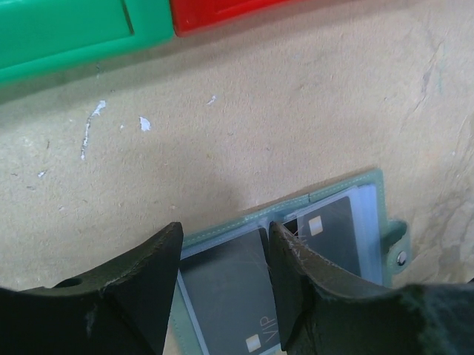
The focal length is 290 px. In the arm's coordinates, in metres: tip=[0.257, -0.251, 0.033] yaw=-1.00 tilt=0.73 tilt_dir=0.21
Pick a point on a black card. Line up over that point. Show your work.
Black card: at (226, 279)
Going straight down, the gripper lands at: (215, 217)
Error right in the picture ≈ 0.004 m
Error up in the picture ≈ -0.036 m
Picture right, in the arm's axes = (cos(yaw), sin(yaw)) = (cos(-1.00), sin(-1.00)) = (0.540, -0.841)
Picture up, in the arm's axes = (-sin(yaw), cos(yaw)) = (0.841, 0.540)
Move = error right × picture right + error up × picture up = 0.004 × (0.540, -0.841) + (-0.036) × (0.841, 0.540) = (-0.028, -0.023) m
New position = tip + move = (0.257, -0.251) + (-0.028, -0.023) = (0.229, -0.274) m
Length of the move = √((-0.028)² + (-0.023)²) = 0.036 m
Already lined up (within 0.02 m)? 0.036 ≥ 0.02, so no
